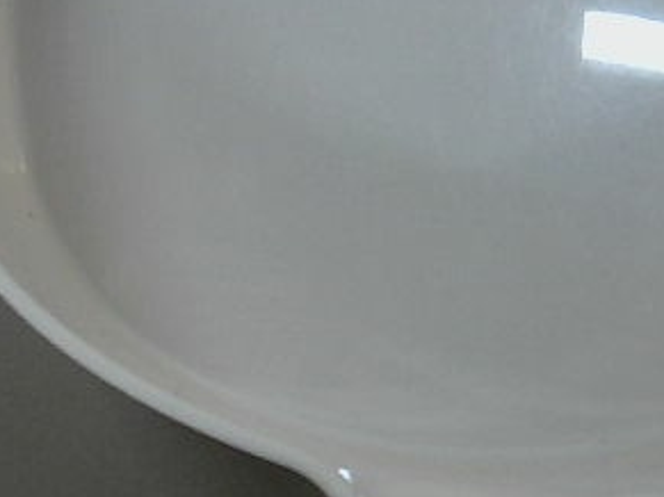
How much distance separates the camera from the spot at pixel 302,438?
The spot at pixel 302,438 sits 221 mm from the camera.
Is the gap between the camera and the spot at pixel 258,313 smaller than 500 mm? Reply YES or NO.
YES
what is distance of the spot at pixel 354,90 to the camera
From the viewpoint of this photo, the spot at pixel 354,90 is 249 mm away.
